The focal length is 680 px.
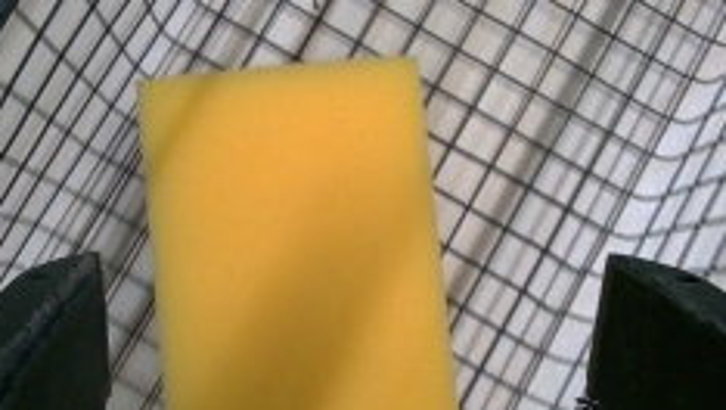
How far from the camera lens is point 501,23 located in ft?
0.67

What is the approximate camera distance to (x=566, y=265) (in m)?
0.20

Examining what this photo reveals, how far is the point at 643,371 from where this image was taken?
0.09 metres

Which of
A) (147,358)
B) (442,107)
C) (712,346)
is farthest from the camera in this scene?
(442,107)

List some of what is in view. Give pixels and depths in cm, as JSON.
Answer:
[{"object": "sponge", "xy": [299, 284], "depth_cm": 14.9}]

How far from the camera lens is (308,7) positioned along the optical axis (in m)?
0.20

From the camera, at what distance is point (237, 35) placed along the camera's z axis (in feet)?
0.64

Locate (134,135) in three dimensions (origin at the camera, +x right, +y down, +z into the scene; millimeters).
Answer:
(-65, -20, 187)

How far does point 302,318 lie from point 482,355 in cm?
6.7

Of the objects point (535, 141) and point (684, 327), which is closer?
point (684, 327)

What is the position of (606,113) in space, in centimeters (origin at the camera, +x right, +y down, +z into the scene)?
(7.0, -2.6, 20.7)

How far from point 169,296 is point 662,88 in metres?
0.15

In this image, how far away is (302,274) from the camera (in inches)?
5.89

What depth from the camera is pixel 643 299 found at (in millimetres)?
91

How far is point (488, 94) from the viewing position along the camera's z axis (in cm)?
20.3

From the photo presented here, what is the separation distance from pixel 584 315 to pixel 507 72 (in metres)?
0.07

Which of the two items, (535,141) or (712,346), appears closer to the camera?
(712,346)
